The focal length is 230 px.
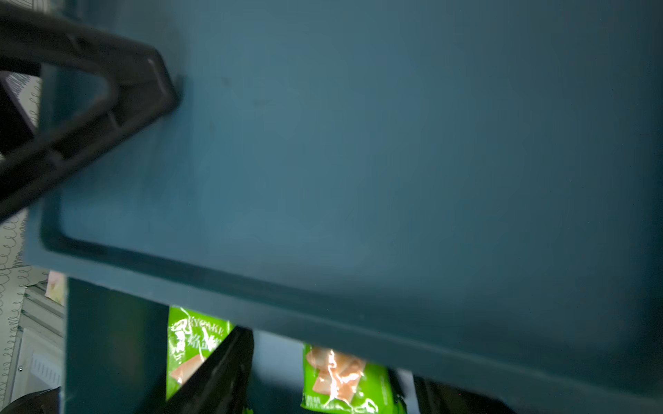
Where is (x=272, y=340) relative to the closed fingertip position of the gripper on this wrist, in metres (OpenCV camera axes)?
(-0.033, 0.024, 0.041)

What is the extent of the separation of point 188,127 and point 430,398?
0.113 metres

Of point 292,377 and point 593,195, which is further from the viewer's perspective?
point 292,377

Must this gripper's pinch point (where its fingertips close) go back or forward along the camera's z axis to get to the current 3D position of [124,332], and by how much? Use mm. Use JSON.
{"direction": "forward", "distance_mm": 19}

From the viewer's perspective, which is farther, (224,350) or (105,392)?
(105,392)

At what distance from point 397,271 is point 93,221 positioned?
9.8 cm

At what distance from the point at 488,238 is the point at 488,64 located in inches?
1.35

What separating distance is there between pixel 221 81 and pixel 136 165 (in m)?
0.038

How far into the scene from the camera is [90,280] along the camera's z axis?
0.228 feet

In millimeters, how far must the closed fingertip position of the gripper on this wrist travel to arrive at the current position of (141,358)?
106

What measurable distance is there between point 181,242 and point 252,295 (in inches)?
1.11

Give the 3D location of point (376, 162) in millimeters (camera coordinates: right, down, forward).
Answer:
(11, -9, 54)

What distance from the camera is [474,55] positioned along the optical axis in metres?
0.050

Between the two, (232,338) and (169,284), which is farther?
(232,338)

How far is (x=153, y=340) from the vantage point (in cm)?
12.8

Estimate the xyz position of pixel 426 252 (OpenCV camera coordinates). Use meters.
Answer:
(0.022, 0.010, 0.051)

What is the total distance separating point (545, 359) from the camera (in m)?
0.045

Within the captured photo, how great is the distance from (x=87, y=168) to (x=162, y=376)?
4.65 inches

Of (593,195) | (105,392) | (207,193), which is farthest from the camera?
(105,392)

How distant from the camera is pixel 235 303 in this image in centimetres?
5.6

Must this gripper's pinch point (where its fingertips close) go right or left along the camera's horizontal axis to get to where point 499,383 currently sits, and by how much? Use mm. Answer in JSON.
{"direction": "right", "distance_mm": 31}

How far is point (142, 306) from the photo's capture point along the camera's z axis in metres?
0.121

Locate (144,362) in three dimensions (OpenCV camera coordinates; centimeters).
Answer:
(-9.8, 8.0, 12.4)

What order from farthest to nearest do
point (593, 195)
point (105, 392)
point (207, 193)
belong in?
point (105, 392) > point (207, 193) > point (593, 195)

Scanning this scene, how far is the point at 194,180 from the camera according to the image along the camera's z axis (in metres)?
0.067

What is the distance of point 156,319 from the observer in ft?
0.420

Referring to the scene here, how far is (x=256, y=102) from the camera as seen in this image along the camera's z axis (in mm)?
62
